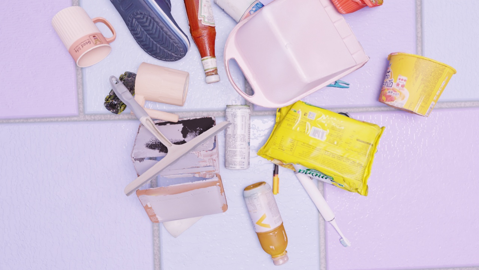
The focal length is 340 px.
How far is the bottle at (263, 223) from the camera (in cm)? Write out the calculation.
Opposite edges: (253, 183), (281, 264)
Actual size ≈ 19.7 cm
Apparent size = √((281 - 253)² + (264 - 183)²) = 86 px
Distance from the camera = focal length × actual size / apparent size = 340 × 19.7 / 86 = 77.9 cm
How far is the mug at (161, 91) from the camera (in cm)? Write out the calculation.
Opposite edges: (134, 86), (186, 98)
Actual size ≈ 11.8 cm
Apparent size = √((186 - 134)² + (98 - 86)²) = 53 px
Distance from the camera = focal length × actual size / apparent size = 340 × 11.8 / 53 = 75.7 cm
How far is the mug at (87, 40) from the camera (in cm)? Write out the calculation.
Opposite edges: (67, 7), (101, 60)
Actual size ≈ 14.1 cm
Apparent size = √((101 - 67)² + (60 - 7)²) = 63 px
Distance from the camera = focal length × actual size / apparent size = 340 × 14.1 / 63 = 76.1 cm
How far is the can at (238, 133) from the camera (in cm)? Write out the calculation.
Opposite edges: (238, 104), (236, 169)
Actual size ≈ 14.8 cm
Apparent size = √((238 - 236)² + (169 - 104)²) = 65 px
Distance from the camera = focal length × actual size / apparent size = 340 × 14.8 / 65 = 77.4 cm
